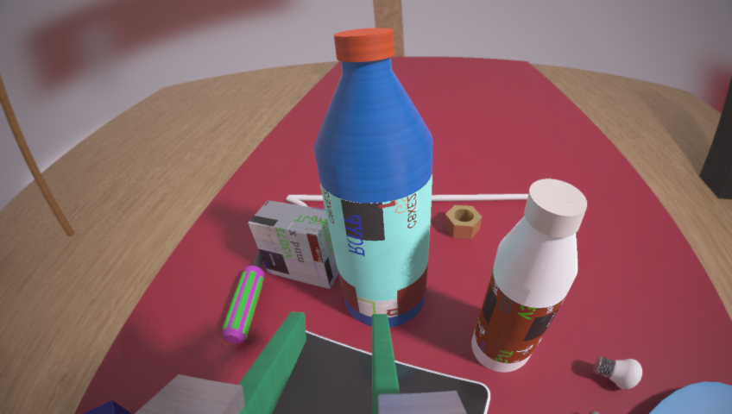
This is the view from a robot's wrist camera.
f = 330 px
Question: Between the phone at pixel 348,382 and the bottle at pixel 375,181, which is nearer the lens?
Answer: The bottle

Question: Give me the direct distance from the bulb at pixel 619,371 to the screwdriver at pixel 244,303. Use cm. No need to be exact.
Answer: Approximately 29 cm

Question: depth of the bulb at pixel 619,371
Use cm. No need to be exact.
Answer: Approximately 17 cm

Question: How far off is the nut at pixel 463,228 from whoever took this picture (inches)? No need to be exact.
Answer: Approximately 12 in

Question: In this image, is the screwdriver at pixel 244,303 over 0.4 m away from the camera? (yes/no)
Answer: No

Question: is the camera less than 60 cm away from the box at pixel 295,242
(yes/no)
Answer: Yes

